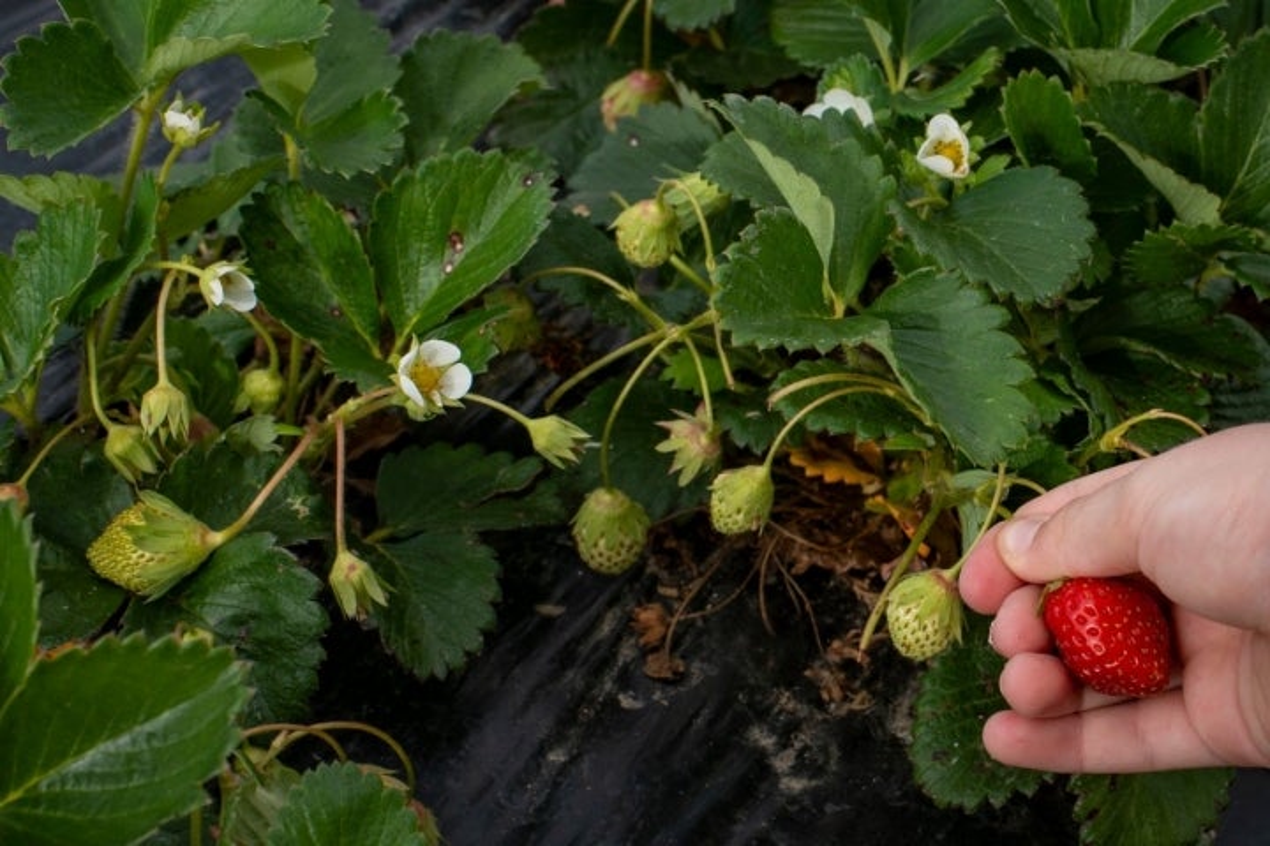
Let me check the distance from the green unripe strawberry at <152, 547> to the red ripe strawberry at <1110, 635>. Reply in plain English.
Close to 0.241m.
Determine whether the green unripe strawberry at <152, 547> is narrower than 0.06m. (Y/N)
Y
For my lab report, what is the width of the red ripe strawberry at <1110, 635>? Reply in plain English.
0.028m
